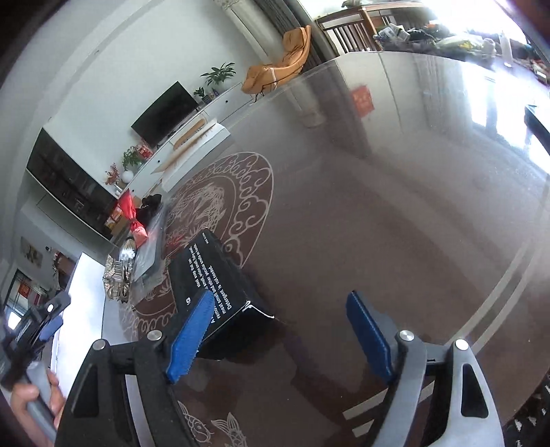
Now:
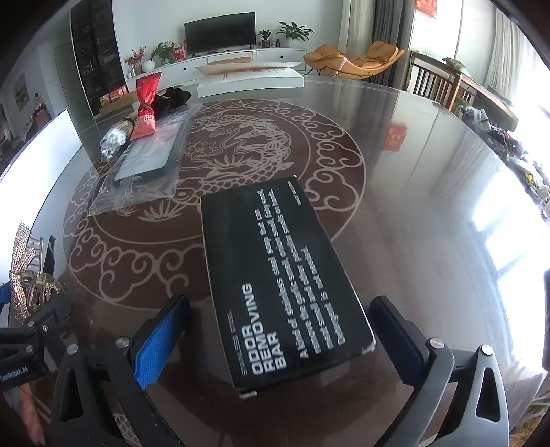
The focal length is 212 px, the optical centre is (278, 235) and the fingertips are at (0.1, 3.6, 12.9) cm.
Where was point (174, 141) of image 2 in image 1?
[159, 238]
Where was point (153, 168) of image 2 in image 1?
[150, 265]
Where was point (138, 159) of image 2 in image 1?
[142, 262]
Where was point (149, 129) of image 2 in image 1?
[142, 237]
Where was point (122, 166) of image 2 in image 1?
[136, 271]
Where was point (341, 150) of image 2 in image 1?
[255, 175]
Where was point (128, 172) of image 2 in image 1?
[139, 274]
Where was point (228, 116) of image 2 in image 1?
[187, 197]
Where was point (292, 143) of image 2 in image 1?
[224, 193]
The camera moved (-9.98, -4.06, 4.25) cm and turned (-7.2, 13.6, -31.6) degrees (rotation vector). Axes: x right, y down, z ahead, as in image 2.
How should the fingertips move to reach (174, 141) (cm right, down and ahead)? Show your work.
In image 1: (159, 238)
Lens distortion: large, but it has little effect on this depth
Corrected for the turn = (159, 238) rotated by (7.2, -13.6, 31.6) degrees = (108, 118)
Parallax in x = 108 - 174 = -66 px
Pixels from centre = 108 - 278 = -170 px
Depth = (focal length * move right - pixels from centre * move ahead) / parallax = (212 * (-9.98) - (-170) * 4.25) / (-66) = (-2115.76 - (-722.5)) / (-66) = -1393.26 / (-66) = 21.1 cm
Right of the camera ≈ -12.2 cm
Down from the camera ≈ -11.1 cm
From the fingertips = (right, down, depth) - fingertips = (-12.2, -11.1, 21.1) - (0.1, 3.6, 12.9) = (-12.3, -14.7, 8.2) cm
Would closing now pinch that exact spot? no
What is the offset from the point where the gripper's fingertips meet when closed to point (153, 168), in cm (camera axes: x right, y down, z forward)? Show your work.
In image 1: (150, 265)
Lens distortion: too large to triangulate
Depth by eye ≈ 17.7 cm
Right of the camera ≈ -12.4 cm
Down from the camera ≈ -6.7 cm
From the fingertips = (right, down, depth) - fingertips = (-12.4, -6.7, 17.7) - (0.1, 3.6, 12.9) = (-12.5, -10.3, 4.8) cm
Would closing now pinch that exact spot? no
